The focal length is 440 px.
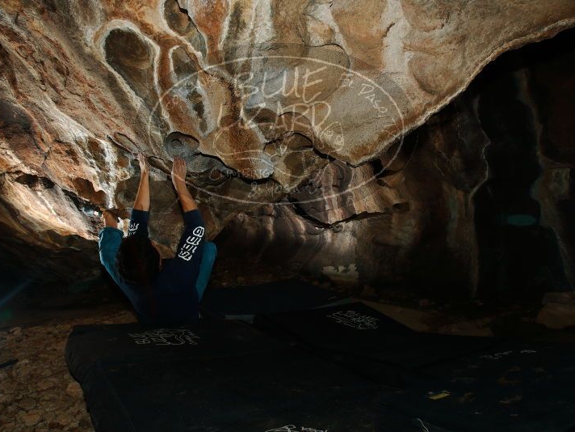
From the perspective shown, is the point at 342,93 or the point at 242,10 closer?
the point at 242,10

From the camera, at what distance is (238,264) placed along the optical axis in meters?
6.45

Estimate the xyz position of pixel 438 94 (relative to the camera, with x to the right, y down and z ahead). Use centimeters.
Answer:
(88, -71, 259)

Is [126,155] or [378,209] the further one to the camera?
[378,209]

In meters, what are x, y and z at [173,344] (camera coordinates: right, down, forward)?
(-0.66, 0.73, 2.50)

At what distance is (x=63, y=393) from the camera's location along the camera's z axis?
2355 millimetres

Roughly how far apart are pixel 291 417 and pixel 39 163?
377cm

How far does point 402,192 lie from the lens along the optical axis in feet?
14.7

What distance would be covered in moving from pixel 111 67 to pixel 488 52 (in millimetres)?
2244

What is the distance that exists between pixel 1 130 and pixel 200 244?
8.77ft

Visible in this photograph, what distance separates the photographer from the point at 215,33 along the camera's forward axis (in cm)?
245

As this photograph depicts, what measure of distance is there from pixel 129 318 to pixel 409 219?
2.88 m

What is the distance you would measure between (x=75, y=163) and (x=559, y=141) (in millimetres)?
4260

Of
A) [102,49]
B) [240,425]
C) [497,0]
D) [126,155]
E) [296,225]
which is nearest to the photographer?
[240,425]

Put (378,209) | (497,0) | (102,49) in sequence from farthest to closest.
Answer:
(378,209) > (102,49) > (497,0)

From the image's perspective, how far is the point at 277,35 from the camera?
2464 millimetres

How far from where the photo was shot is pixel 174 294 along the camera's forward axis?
278 centimetres

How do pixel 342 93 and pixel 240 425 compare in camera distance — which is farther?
pixel 342 93

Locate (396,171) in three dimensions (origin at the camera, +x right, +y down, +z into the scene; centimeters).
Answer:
(106, -43, 433)

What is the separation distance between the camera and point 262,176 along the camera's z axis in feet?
11.7

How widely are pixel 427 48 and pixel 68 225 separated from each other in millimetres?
4449

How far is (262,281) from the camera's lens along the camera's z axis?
5.46 meters

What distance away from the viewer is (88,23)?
251 centimetres
